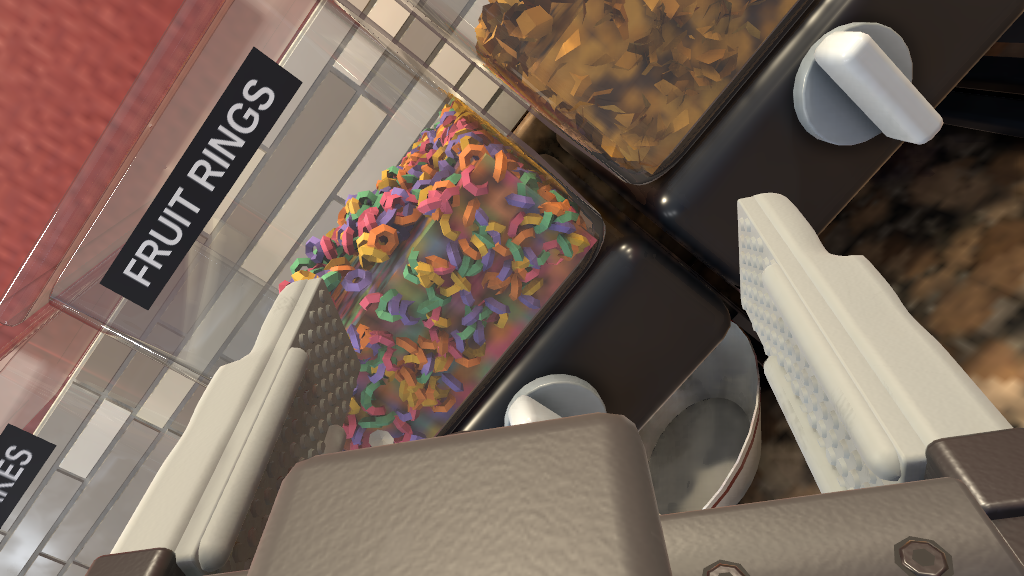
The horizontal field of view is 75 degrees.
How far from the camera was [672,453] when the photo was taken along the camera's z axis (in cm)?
40.2

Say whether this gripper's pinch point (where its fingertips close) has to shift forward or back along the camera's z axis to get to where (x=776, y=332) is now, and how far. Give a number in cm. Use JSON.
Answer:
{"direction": "back", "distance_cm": 2.7}

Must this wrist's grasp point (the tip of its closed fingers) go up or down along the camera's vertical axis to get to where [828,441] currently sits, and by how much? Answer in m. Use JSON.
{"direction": "down", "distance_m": 0.025}

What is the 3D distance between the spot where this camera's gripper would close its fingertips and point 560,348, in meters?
0.112

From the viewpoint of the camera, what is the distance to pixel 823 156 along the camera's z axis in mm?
252

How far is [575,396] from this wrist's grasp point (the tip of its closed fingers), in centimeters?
11.7

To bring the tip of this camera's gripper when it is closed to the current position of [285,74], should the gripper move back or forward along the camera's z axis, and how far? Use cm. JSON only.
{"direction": "forward", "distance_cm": 6.0}

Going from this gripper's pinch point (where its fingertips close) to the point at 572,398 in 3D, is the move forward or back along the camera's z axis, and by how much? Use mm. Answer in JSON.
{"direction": "forward", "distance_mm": 107}

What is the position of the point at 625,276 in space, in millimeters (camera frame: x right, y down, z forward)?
(44, -4, 259)

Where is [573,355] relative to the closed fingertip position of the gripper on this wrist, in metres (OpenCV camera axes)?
(0.020, 0.027, 0.109)

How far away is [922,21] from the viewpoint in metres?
0.239

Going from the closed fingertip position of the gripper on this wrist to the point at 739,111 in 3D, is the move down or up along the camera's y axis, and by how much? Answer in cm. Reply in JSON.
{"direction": "up", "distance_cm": 6.5}

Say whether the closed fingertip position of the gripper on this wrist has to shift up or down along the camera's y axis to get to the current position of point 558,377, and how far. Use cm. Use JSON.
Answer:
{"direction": "down", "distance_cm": 3.5}

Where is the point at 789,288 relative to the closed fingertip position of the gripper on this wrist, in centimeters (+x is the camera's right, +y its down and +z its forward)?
(4.3, 0.0, -4.3)

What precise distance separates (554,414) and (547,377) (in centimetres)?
1.5

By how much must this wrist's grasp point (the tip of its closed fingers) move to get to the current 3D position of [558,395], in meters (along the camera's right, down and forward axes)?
(0.013, 0.042, 0.106)

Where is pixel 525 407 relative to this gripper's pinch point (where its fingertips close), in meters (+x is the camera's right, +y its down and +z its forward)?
(0.000, 0.045, 0.092)

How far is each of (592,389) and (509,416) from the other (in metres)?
0.036

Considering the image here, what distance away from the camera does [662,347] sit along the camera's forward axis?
27.2 cm
